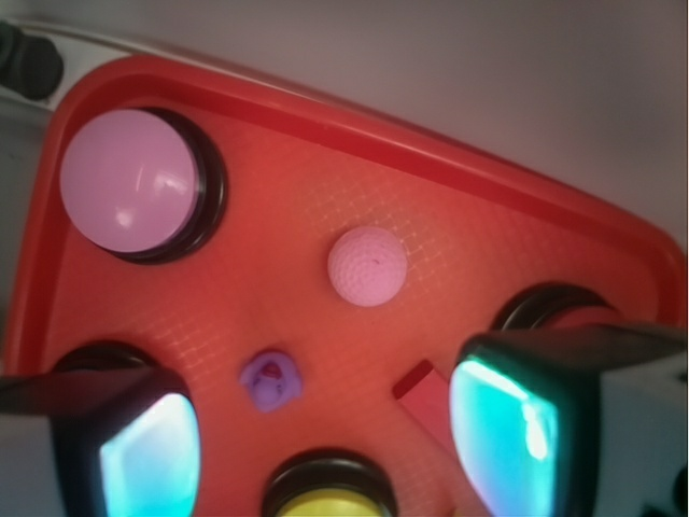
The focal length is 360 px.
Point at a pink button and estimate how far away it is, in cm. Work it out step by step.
Pixel: (130, 172)
Edge pixels: (129, 110), (129, 252)
Apparent size = 252 - 110 = 142 px
Actual size ~ 7.1 cm
Depth = focal length * actual size / apparent size = 360 * 7.1 / 142 = 18.0 cm
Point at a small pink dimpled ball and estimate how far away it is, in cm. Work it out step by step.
Pixel: (367, 261)
Edge pixels: (368, 226), (368, 306)
Apparent size = 306 - 226 = 80 px
Actual size ~ 4.1 cm
Depth = focal length * actual size / apparent size = 360 * 4.1 / 80 = 18.4 cm
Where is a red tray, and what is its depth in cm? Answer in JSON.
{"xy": [487, 228], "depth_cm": 21.1}
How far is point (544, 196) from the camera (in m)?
0.201
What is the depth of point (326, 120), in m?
0.193
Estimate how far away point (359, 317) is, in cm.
21.1
